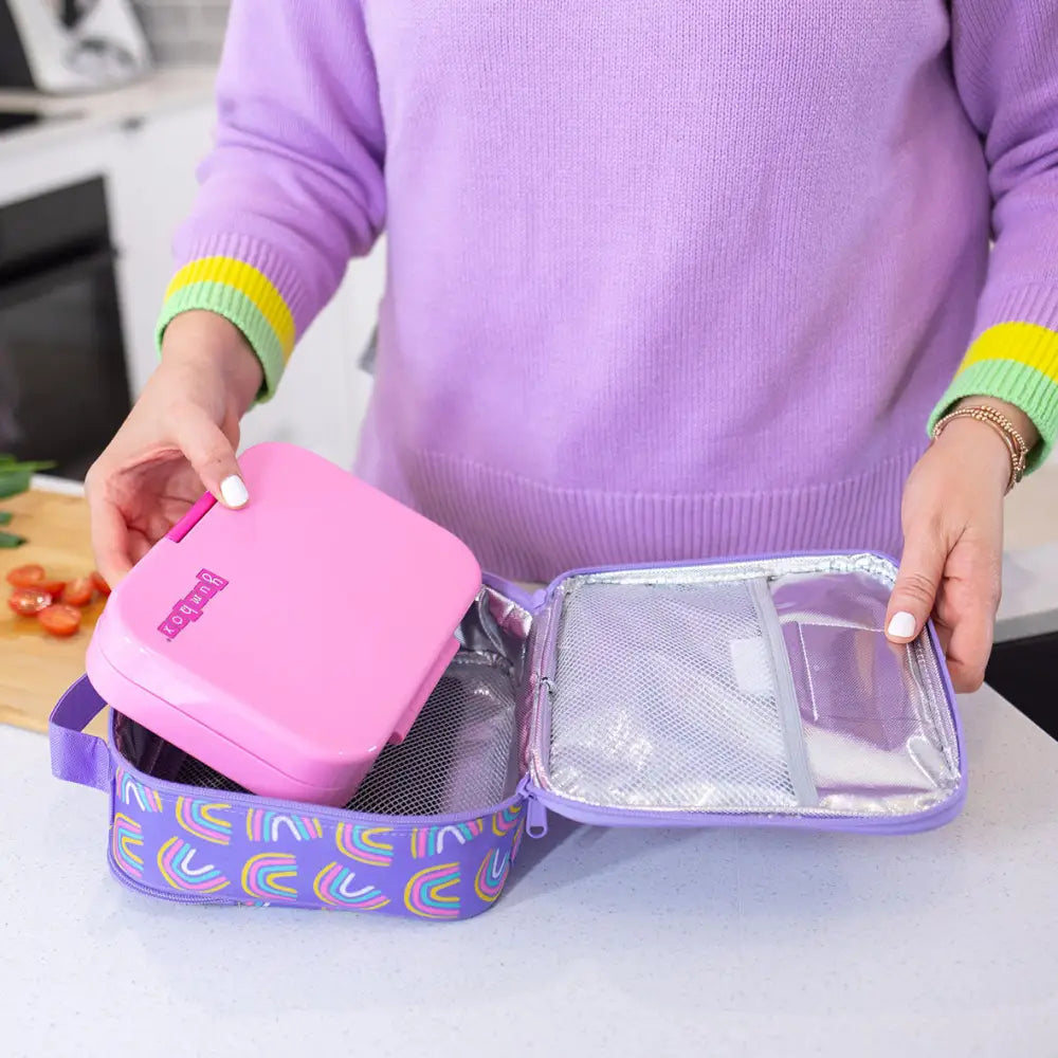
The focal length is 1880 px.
Please work out how wide the pink plastic container is. 0.187 meters.
Does the green ribbed cuff at pixel column 235, row 316 have a width larger than 0.06 meters? (yes/no) Yes.
How far does the purple lunch bag extend at its longest? 0.459 meters.
which of the pink plastic container and the green ribbed cuff at pixel column 235, row 316 does the camera see from farther away The green ribbed cuff.
